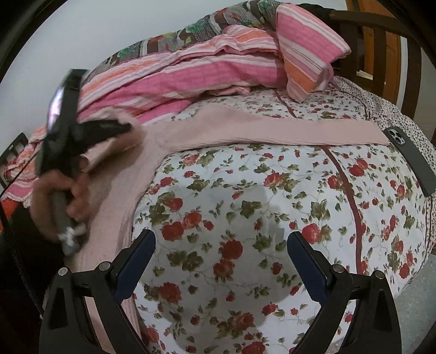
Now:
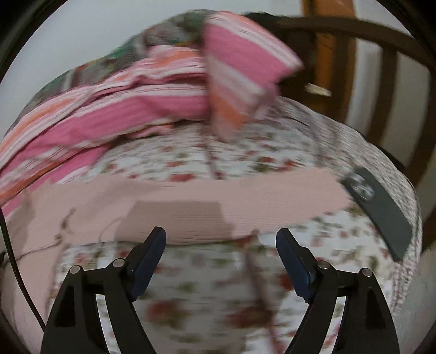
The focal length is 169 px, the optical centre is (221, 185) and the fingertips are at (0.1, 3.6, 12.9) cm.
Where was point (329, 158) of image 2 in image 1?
[374, 118]
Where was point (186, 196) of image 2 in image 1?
[279, 124]
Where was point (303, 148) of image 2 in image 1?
[355, 110]
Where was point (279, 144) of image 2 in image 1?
[337, 106]
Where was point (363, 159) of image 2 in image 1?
[399, 123]
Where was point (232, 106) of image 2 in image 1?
[304, 74]
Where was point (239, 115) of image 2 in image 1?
[310, 81]
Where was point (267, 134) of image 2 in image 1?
[328, 100]
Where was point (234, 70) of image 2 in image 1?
[303, 49]
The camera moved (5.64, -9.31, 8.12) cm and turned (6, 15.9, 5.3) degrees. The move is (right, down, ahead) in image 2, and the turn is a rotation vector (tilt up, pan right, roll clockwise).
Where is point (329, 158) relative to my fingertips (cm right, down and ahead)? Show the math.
In image 1: (374, 118)
Lens distortion: too large to triangulate
Estimated depth ≈ 22.1 cm
Right of the camera ≈ 16.9 cm
Down from the camera ≈ -4.2 cm
From the fingertips = (right, down, depth) - fingertips = (16.9, -4.2, 22.1) - (0.1, 3.6, 12.9) = (16.8, -7.8, 9.2) cm
Between the fingers? no
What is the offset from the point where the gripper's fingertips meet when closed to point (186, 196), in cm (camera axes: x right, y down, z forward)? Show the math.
In image 1: (279, 124)
Lens distortion: too large to triangulate
Estimated depth ≈ 20.6 cm
Right of the camera = (x - centre x) · depth / focal length = (186 - 221) · 20.6 / 169 = -4.3 cm
Down from the camera = (y - centre y) · depth / focal length = (196 - 185) · 20.6 / 169 = 1.3 cm
From the fingertips = (right, down, depth) - fingertips = (-4.3, 1.3, 20.6) - (0.1, 3.6, 12.9) = (-4.4, -2.3, 7.7) cm
Between the fingers? no
